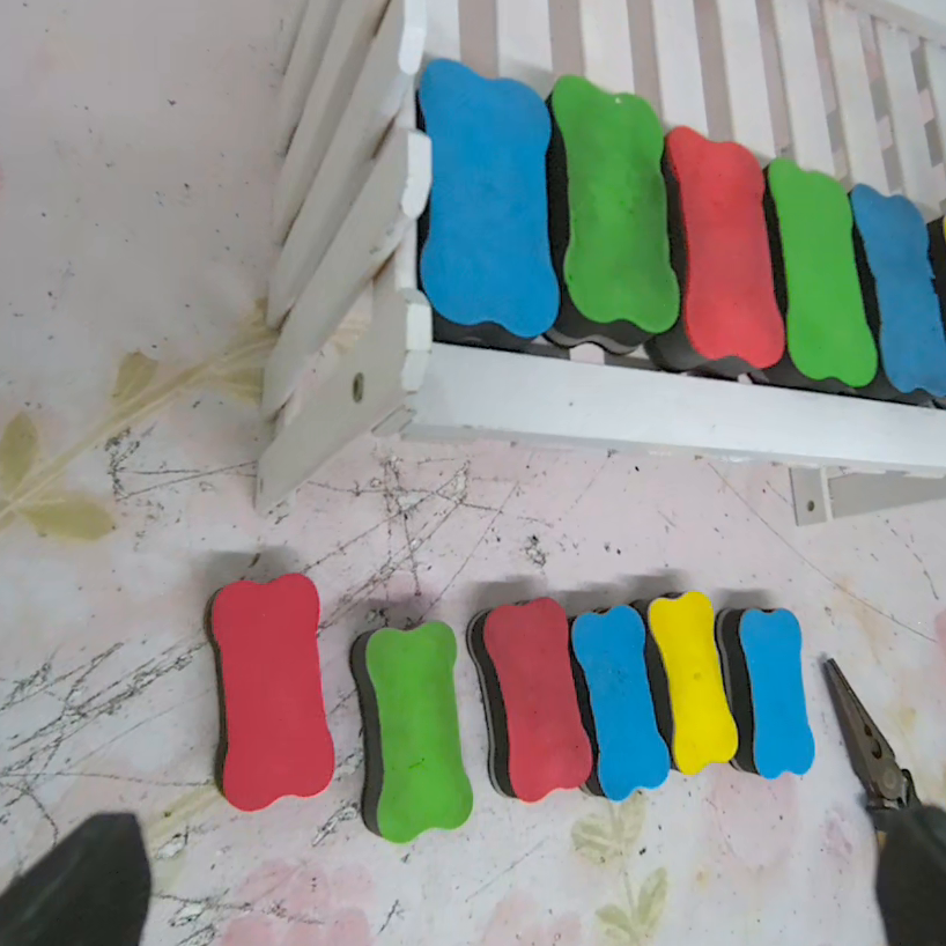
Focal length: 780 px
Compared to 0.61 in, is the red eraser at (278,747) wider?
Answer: Yep.
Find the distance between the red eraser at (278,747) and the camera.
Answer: About 26.6 cm.
